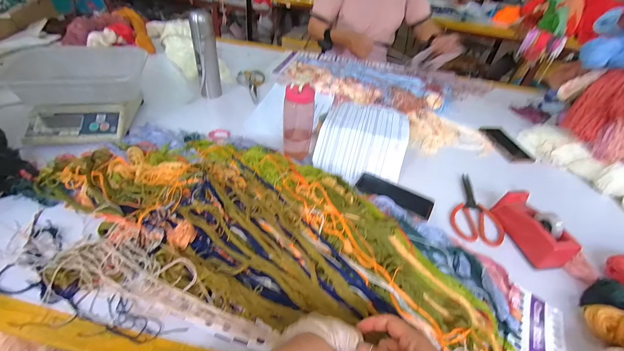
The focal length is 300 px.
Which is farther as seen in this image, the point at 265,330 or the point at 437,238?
the point at 437,238

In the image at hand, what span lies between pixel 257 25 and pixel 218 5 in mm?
308

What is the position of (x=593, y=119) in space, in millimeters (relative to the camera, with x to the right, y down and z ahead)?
(753, -148, 796)

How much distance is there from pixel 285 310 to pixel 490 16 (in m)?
2.745

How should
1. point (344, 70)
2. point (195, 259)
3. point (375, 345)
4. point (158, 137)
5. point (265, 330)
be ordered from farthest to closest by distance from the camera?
point (344, 70) → point (158, 137) → point (195, 259) → point (265, 330) → point (375, 345)

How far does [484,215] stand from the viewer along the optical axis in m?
0.640

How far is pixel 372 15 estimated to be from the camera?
125.2 cm

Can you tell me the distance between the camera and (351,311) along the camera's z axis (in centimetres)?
44.4

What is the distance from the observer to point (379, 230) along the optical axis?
19.67 inches

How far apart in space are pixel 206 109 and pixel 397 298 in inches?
29.19

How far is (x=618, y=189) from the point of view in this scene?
28.21 inches

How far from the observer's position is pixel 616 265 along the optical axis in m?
0.551

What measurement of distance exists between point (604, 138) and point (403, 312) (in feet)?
2.560

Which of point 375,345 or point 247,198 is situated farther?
point 247,198

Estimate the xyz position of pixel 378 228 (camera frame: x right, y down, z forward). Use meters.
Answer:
(0.111, 0.089, 0.500)

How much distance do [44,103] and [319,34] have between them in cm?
94.5

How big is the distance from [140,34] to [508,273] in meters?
1.416

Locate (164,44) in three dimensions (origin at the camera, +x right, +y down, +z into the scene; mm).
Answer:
(-568, -505, 1146)

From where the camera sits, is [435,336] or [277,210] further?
[277,210]

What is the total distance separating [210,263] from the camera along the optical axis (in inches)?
18.44

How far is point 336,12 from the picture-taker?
4.218ft

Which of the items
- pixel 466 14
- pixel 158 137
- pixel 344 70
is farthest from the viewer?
pixel 466 14

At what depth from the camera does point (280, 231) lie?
50.5 cm
